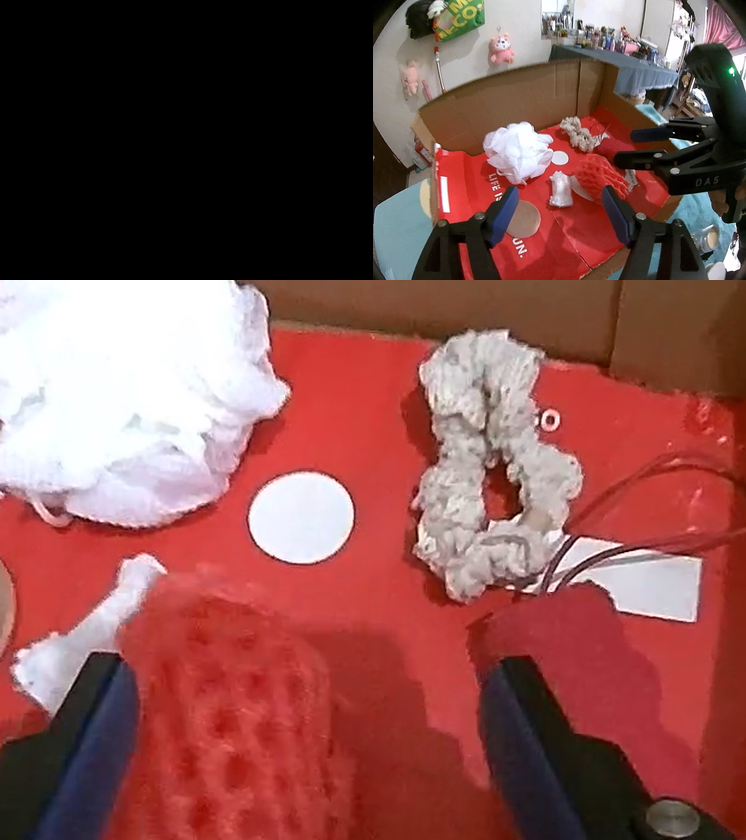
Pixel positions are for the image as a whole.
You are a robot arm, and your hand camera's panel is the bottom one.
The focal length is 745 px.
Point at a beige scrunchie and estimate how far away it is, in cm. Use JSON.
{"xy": [481, 460], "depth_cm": 20.5}
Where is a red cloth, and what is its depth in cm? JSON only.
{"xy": [566, 641], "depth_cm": 16.2}
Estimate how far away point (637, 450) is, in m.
0.217
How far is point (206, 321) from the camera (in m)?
0.208
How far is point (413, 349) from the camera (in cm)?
25.5
